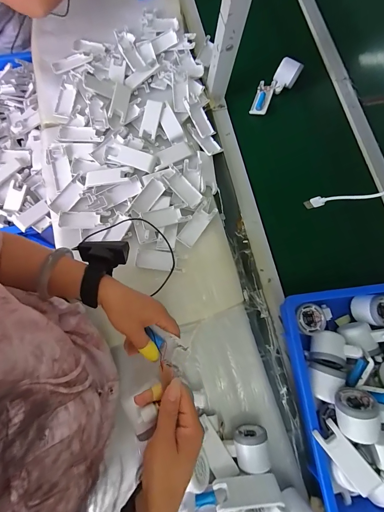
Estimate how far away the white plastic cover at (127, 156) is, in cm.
58.2
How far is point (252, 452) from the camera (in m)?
0.447
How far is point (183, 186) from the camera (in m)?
0.583
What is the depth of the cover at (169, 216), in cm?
57.4
